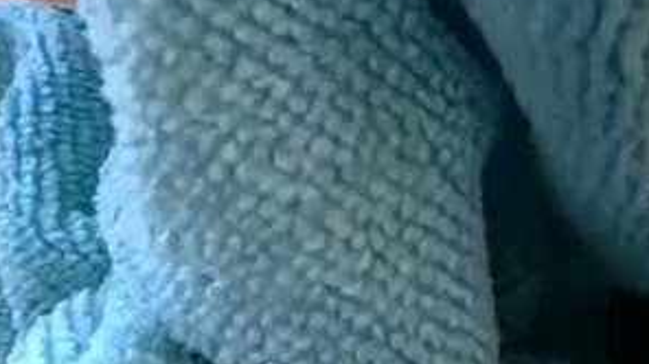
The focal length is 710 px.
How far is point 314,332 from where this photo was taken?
0.067 meters

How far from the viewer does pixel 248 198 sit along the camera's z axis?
66 millimetres

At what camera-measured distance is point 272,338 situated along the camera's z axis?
6.8 cm

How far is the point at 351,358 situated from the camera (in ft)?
0.219

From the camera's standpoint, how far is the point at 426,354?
0.220 feet

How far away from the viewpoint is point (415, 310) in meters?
0.067

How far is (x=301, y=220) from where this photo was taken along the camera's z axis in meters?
0.066

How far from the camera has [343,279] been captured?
0.218 ft

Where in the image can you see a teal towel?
[643,75]
